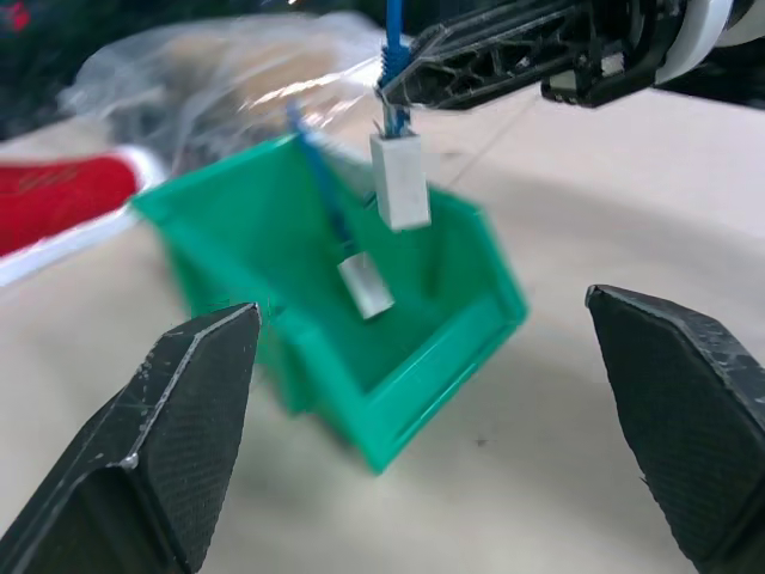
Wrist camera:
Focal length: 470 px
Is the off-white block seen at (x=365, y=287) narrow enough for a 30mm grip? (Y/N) Y
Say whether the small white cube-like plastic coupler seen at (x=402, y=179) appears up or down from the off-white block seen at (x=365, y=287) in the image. Up
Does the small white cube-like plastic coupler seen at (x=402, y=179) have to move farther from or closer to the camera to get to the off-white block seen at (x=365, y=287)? Farther
